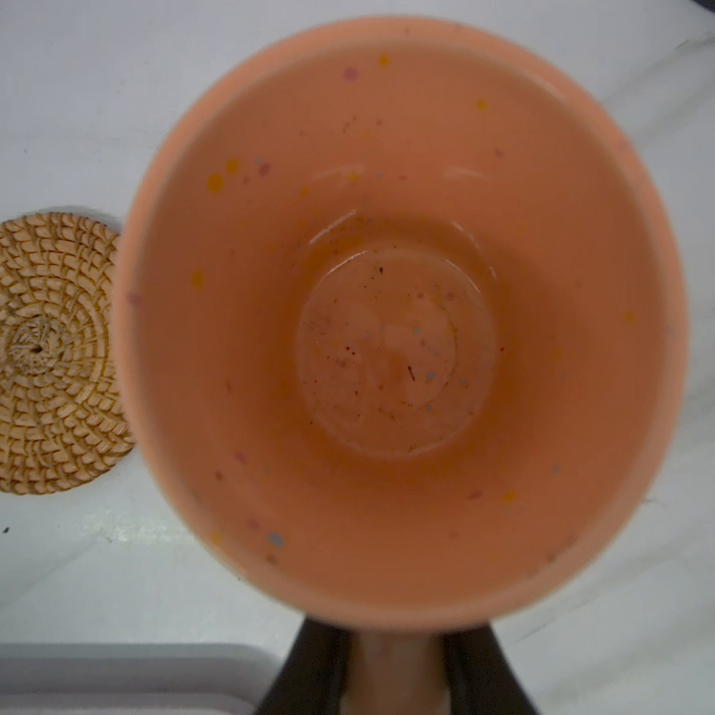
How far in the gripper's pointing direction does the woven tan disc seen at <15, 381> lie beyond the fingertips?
7.4cm from the fingertips.
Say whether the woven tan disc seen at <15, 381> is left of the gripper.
Yes
